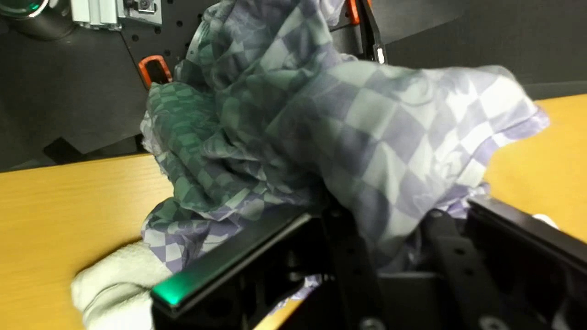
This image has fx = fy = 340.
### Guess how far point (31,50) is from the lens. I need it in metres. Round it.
Approximately 0.35m.

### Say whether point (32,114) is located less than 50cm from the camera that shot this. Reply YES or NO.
YES

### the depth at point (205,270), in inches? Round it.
4in.

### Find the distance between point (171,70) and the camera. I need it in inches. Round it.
I'd estimate 15in.

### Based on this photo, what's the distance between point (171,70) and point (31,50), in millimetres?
About 139mm, straight-line.

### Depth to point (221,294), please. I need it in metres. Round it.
The camera is 0.09m from point (221,294).

